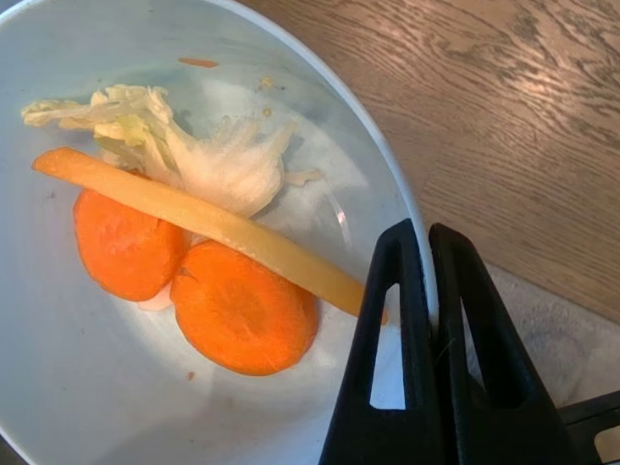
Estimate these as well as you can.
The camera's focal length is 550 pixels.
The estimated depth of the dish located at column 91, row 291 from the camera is 17.0 centimetres.
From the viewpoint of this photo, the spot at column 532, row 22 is 70.1 centimetres away.
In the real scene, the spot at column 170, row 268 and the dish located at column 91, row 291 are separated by 2.9 centimetres, point to point.
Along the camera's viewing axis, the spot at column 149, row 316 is 17.6 centimetres out.
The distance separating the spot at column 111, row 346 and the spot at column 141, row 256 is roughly 3.3 centimetres.
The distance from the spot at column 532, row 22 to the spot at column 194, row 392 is 70.4 centimetres.
